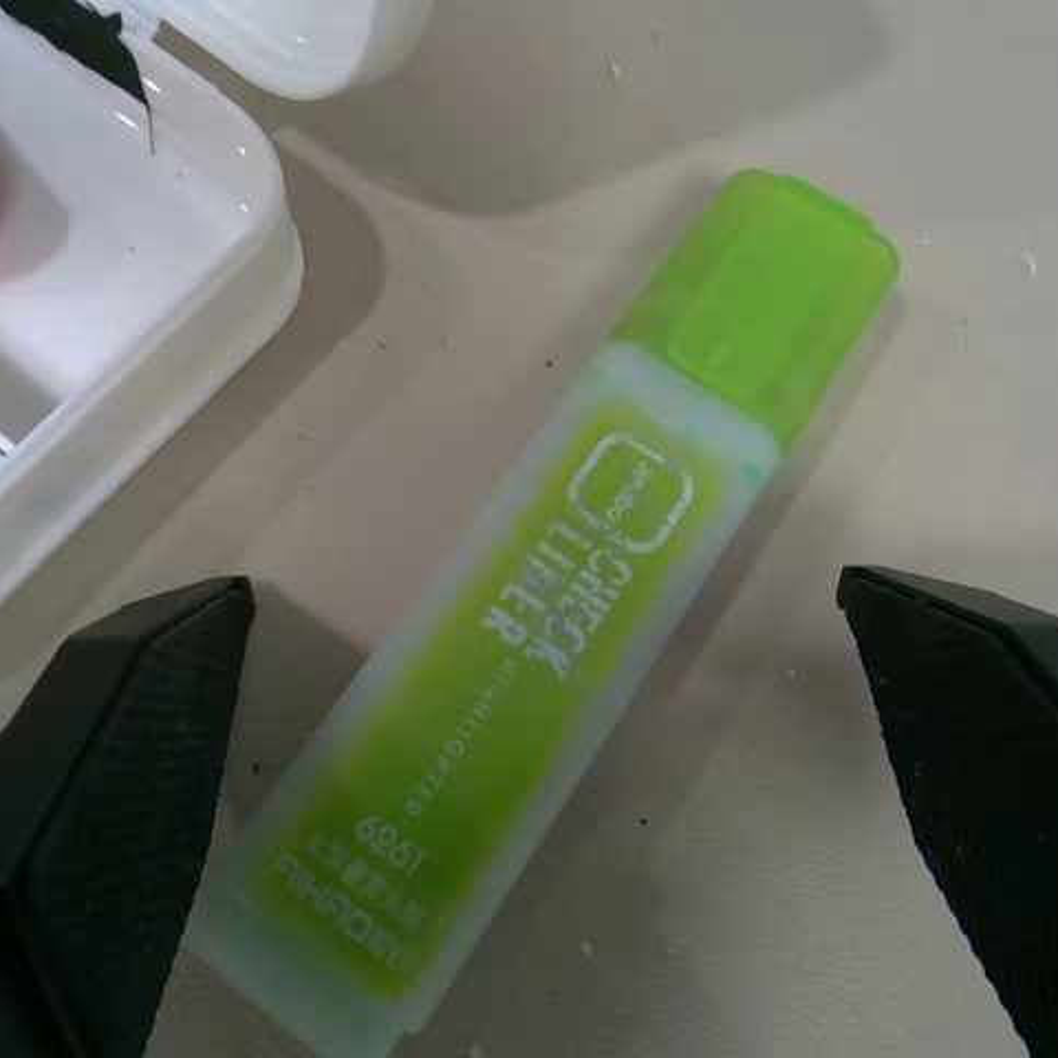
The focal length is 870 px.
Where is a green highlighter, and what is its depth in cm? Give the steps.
Location: (571, 598)
Edges: (457, 548), (646, 673)
Size in pixels = √((646 - 457)² + (673 - 548)²) = 227 px
Real size ≈ 2.4 cm
Distance from the camera = focal length × real size / size in pixels = 870 × 2.4 / 227 = 9.2 cm
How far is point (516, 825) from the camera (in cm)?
8.2
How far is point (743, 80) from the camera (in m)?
0.13
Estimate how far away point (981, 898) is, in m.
0.07
